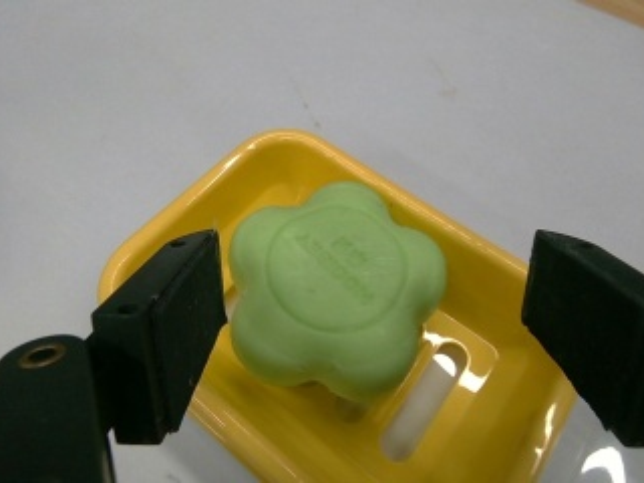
How much distance separates the camera from the green flower-shaped soap at pixel <337, 288>? Tell me briefly. -> Roughly 116 mm from the viewpoint.
Need the farther of pixel <564, 399> and pixel <445, 89> from the camera. Tell me briefly. -> I'd go with pixel <445, 89>.
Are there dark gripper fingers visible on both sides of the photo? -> Yes, on the left and right
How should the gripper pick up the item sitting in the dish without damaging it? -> Grip its sides gently and evenly
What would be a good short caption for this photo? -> Gripper over a soap dish
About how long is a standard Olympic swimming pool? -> 50 metres
